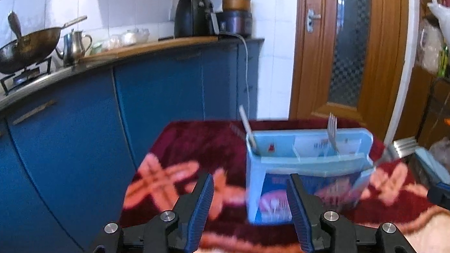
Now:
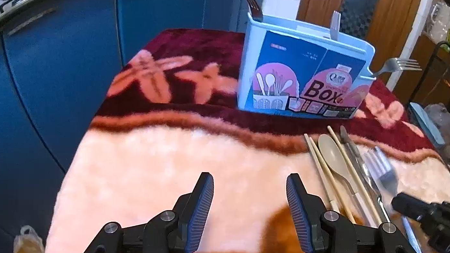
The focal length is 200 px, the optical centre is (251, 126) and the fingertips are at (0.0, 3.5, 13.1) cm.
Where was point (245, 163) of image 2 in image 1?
out of view
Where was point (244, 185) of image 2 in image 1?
out of view
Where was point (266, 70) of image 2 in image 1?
[270, 196]
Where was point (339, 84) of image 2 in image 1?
[340, 193]
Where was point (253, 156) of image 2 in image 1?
out of view
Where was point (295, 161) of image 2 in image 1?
out of view
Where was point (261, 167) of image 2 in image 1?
out of view
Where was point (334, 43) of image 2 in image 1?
[331, 162]
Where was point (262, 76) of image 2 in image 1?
[267, 201]
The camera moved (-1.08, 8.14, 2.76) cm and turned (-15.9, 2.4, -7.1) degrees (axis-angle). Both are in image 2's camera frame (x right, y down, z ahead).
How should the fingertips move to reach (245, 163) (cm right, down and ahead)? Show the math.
Same point in image 1: out of view, so can't triangulate
Depth by eye ≈ 19.4 cm
Right of the camera = (x - centre x) · depth / focal length = (245 - 251) · 19.4 / 200 = -0.6 cm
Down from the camera = (y - centre y) · depth / focal length = (163 - 126) · 19.4 / 200 = 3.6 cm
From the fingertips = (right, down, depth) - fingertips = (-0.6, 3.6, 19.4) - (0.0, 3.5, 13.1) = (-0.6, 0.1, 6.3) cm
Would closing now pinch that exact spot? no
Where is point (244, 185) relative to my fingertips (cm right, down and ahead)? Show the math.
Same point in image 1: out of view, so can't triangulate
Depth by eye ≈ 17.7 cm
Right of the camera ≈ -0.7 cm
Down from the camera ≈ 5.4 cm
From the fingertips = (right, down, depth) - fingertips = (-0.7, 5.4, 17.7) - (0.0, 3.5, 13.1) = (-0.7, 1.9, 4.6) cm
Would closing now pinch that exact spot? no
